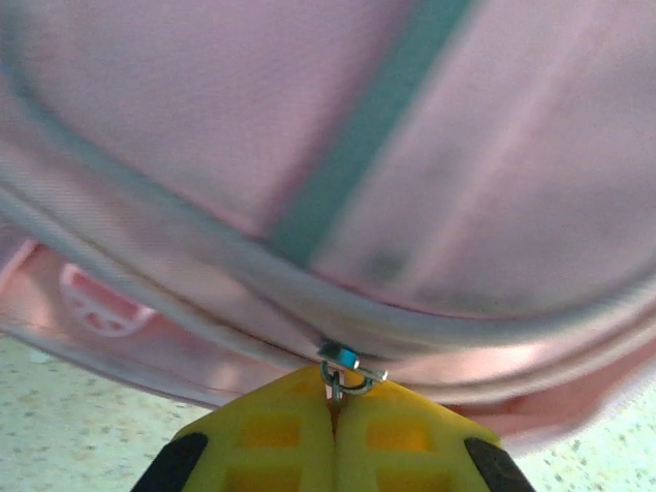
Input: How far away from the viewer does the spot at pixel [286, 380] sit?
(A) 4.6 centimetres
(B) 8.2 centimetres
Output: (B) 8.2 centimetres
Input: The spot at pixel [253, 444]: less than 3 centimetres from camera?
(A) No
(B) Yes
Output: (A) No
Input: Depth to the spot at pixel [199, 165], please.
(A) 7.6 centimetres
(B) 3.6 centimetres
(C) 16.2 centimetres
(D) 1.7 centimetres
Output: (A) 7.6 centimetres
Input: Tell me the distance from the camera to the spot at pixel [409, 267].
(A) 13.0 centimetres
(B) 7.6 centimetres
(C) 2.6 centimetres
(D) 4.5 centimetres
Output: (B) 7.6 centimetres
Input: Give me the depth of the spot at pixel [516, 280].
(A) 4.5 centimetres
(B) 1.5 centimetres
(C) 2.6 centimetres
(D) 7.8 centimetres
Output: (D) 7.8 centimetres
Input: Please determine how far apart the spot at pixel [199, 165] and the spot at pixel [253, 444] are.
(A) 8.4 centimetres
(B) 5.0 centimetres
Output: (B) 5.0 centimetres
Input: What is the depth value of the spot at pixel [277, 205]?
(A) 5.3 centimetres
(B) 7.7 centimetres
Output: (B) 7.7 centimetres
